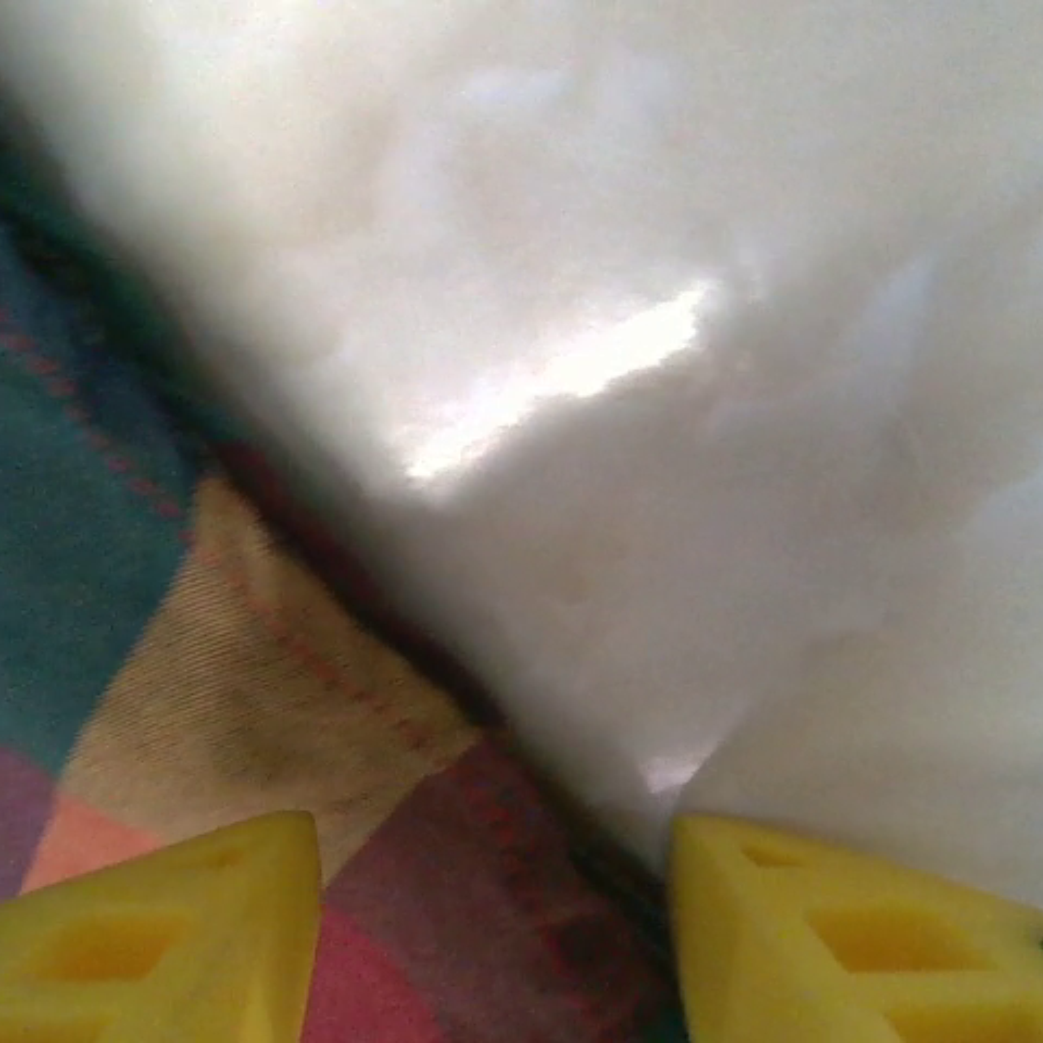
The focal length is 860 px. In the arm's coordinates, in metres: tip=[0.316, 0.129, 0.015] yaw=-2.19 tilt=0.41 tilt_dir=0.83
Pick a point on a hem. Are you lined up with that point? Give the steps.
Hem: pixel (381, 665)
Where the gripper would land: (510, 830)
Gap right in the image ≈ -0.016 m
Gap up in the image ≈ 0.017 m
Image right, in the arm's axes = (cos(yaw), sin(yaw)) = (cos(-2.19), sin(-2.19)) = (-0.580, -0.814)
Image up, in the arm's axes = (-sin(yaw), cos(yaw)) = (0.814, -0.580)
Move = gap right · image right + gap up · image up = -0.016 · (-0.580, -0.814) + 0.017 · (0.814, -0.580) = (0.023, 0.003) m
Target = tip + move = (0.316, 0.129) + (0.023, 0.003) = (0.339, 0.132) m
Length of the move = √(0.023² + 0.003²) = 0.023 m
Lined up (within 0.02 m)? 0.023 ≥ 0.02, so no
